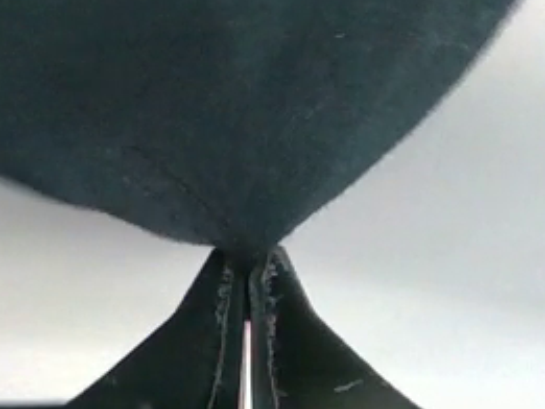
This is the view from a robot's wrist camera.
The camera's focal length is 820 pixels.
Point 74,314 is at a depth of 197 mm.
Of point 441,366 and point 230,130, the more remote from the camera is point 441,366.
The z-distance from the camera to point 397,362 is 227 mm.
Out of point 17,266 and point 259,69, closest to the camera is point 259,69.
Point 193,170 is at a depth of 156 mm.
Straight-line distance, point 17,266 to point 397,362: 106 mm.
